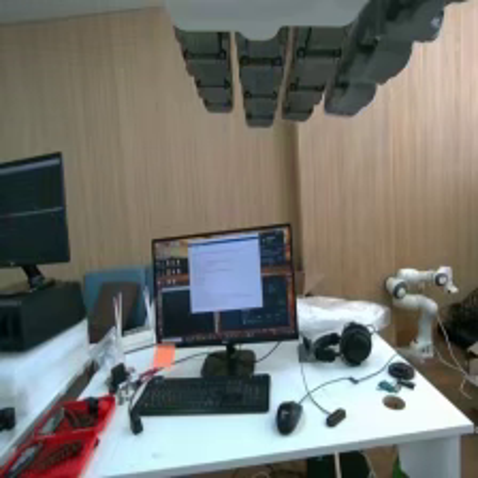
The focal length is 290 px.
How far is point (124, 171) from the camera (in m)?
2.811
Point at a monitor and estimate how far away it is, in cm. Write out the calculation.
Pixel: (229, 289)
Opposite edges: (157, 306), (295, 296)
Size in pixels = sqrt((295 - 157)^2 + (306 - 296)^2) = 138 px
Actual size: about 52.8 cm
Distance = focal length * actual size / size in pixels = 290 * 52.8 / 138 = 111.0 cm
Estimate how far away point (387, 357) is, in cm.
105.3
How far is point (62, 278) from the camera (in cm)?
283.7
